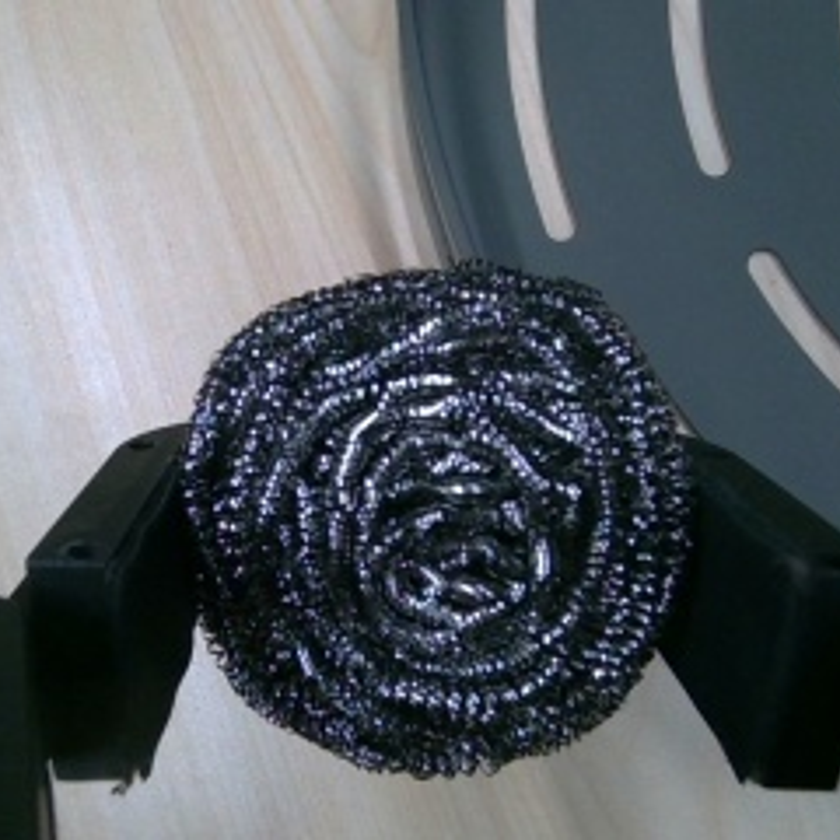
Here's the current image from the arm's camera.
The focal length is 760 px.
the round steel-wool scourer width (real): 4.5 cm
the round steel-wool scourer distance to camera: 6.5 cm
